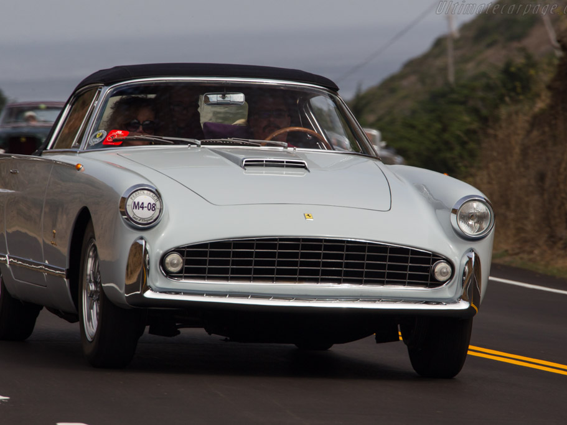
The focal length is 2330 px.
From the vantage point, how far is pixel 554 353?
16227mm

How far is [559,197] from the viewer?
3136cm

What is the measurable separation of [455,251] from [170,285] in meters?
1.63

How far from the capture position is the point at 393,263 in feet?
38.9

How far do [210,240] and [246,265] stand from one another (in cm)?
24

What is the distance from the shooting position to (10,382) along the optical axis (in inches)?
458

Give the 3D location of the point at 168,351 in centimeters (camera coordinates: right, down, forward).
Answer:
(-71, 86, 1433)

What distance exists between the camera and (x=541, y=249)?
31437 millimetres

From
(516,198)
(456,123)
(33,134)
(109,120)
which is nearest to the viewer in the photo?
(109,120)

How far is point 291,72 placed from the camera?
15282 mm

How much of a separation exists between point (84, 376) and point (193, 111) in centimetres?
280

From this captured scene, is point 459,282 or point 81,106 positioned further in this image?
point 81,106

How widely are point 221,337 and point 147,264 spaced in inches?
195

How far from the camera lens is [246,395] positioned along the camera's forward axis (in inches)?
445

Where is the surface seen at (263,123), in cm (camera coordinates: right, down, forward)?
(-12, -55, 1444)

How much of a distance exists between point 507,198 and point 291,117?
19869 mm

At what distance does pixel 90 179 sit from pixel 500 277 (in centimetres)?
1478

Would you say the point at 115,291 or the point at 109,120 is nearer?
the point at 115,291

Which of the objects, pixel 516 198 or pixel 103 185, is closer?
pixel 103 185

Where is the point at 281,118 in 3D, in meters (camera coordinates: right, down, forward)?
(-0.02, -0.59, 14.62)

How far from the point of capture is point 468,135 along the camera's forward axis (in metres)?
46.4

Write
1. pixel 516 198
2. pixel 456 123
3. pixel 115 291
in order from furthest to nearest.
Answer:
pixel 456 123 > pixel 516 198 > pixel 115 291

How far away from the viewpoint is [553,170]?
31.9 meters
